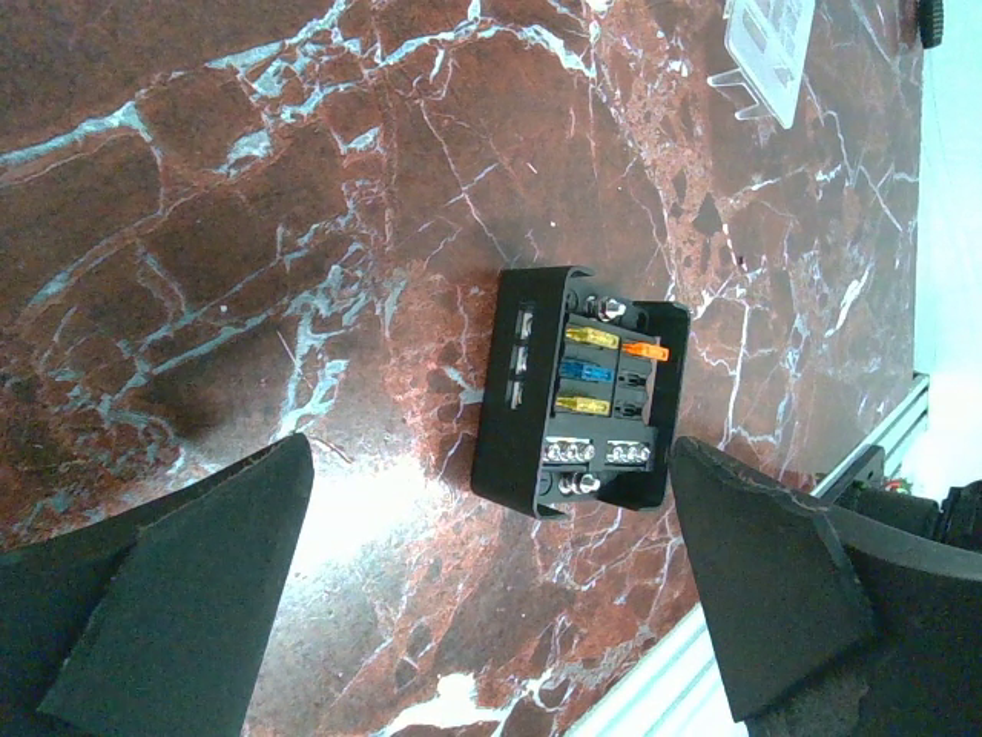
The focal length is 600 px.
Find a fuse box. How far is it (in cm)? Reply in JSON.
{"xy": [583, 392], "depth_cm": 22.2}
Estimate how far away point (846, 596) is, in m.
0.08
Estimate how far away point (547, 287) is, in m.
0.20
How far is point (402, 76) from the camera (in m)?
0.19
